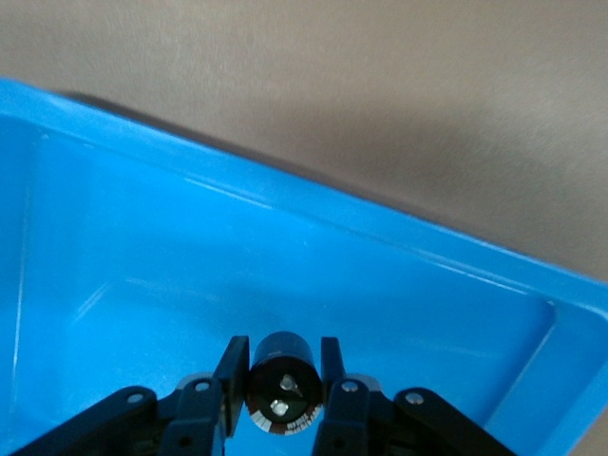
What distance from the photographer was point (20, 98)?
140mm

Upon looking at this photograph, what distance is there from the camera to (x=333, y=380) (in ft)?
0.410

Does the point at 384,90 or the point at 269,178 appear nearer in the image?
the point at 269,178

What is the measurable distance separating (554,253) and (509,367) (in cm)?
7.3

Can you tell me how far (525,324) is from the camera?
205mm

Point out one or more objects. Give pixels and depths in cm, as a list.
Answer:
- capacitor (282,381): 13.7 cm

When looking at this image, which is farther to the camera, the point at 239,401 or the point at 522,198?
the point at 522,198

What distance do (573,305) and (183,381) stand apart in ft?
0.608

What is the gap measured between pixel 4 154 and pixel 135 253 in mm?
71

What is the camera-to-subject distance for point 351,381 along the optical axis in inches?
4.71

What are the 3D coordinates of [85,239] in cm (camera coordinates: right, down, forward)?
(-11.7, 0.4, 19.2)

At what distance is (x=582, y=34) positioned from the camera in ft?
0.519

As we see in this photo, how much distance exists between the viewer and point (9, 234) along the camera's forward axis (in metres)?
0.184

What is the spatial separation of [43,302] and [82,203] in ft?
0.219

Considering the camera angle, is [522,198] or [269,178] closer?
[269,178]

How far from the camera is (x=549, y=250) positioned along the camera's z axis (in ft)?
0.627

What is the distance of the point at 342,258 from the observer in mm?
194

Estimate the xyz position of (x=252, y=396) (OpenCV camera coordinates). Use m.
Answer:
(-0.020, 0.061, 0.137)
